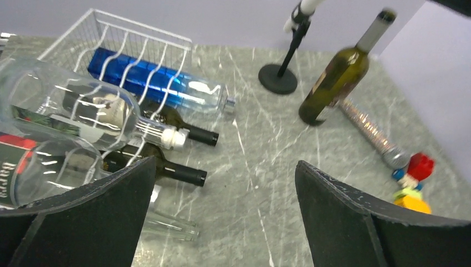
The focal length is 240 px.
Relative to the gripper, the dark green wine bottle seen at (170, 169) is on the left.
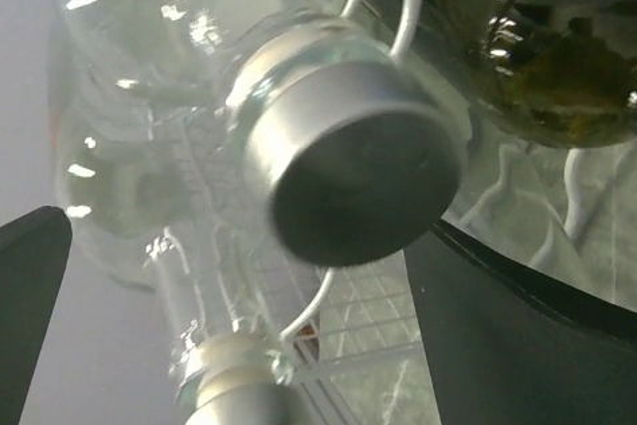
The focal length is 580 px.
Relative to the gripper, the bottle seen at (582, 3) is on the right.
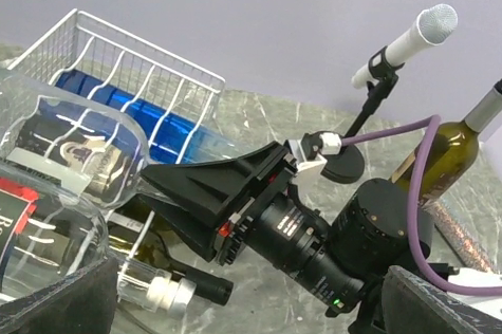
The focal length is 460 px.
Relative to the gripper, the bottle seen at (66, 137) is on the left.
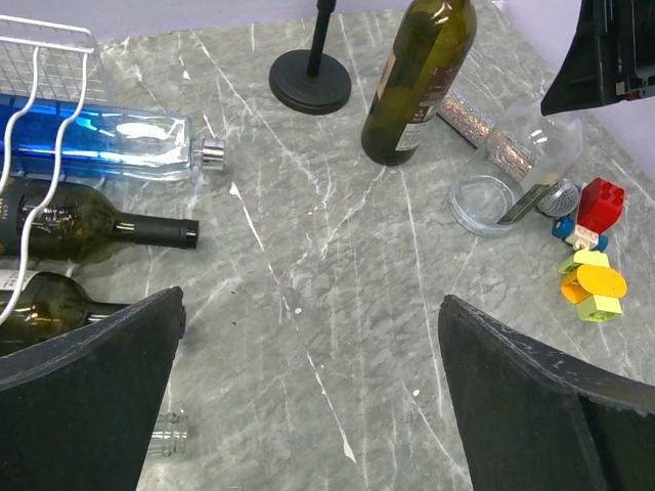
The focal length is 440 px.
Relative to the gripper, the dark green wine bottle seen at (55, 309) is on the left.
